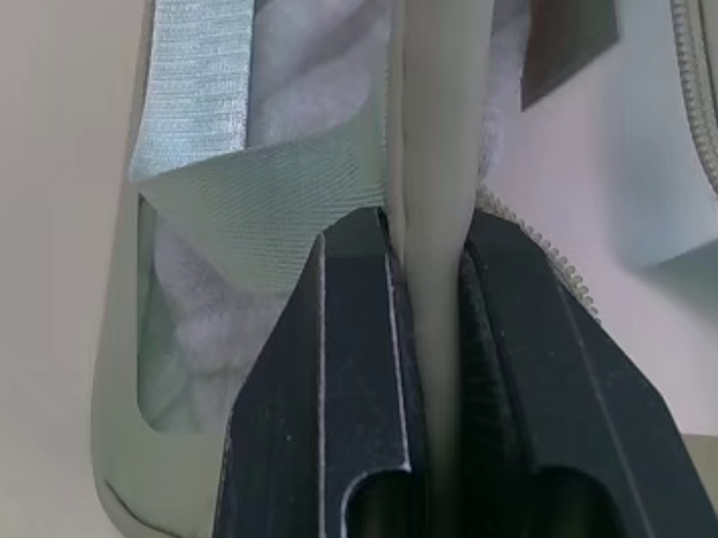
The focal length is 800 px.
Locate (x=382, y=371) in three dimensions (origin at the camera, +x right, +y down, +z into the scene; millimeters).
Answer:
(2, 8, 63)

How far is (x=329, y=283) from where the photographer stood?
7.0cm

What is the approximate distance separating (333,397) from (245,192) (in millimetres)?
64

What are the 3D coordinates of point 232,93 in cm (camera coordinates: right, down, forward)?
(-2.3, -3.2, 14.2)

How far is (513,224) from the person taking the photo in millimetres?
81

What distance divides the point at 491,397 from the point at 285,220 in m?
0.058

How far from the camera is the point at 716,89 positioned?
99 millimetres

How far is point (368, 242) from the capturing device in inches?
2.97

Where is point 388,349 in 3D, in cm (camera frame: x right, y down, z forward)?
(0.2, 0.6, 6.5)

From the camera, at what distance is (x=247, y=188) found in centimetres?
12.0

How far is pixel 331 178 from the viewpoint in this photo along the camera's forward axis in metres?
0.110

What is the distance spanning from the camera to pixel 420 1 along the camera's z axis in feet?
0.262

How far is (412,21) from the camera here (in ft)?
0.261

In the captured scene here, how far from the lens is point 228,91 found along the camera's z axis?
14.2 cm
